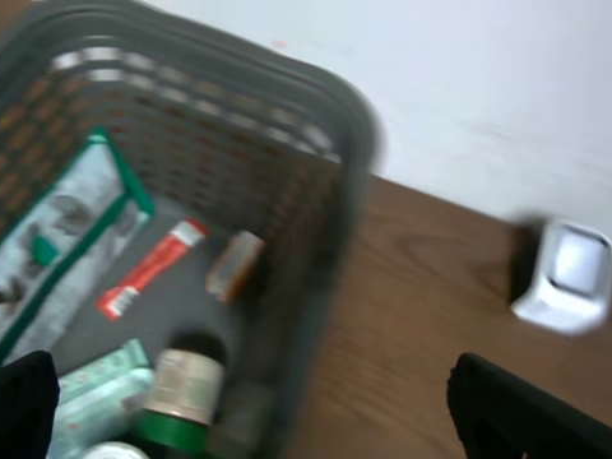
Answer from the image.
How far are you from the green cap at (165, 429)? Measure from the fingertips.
about 31.6 cm
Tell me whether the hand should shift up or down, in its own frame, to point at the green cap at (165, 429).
down
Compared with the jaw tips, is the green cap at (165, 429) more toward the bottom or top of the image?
bottom
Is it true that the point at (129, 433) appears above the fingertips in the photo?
no
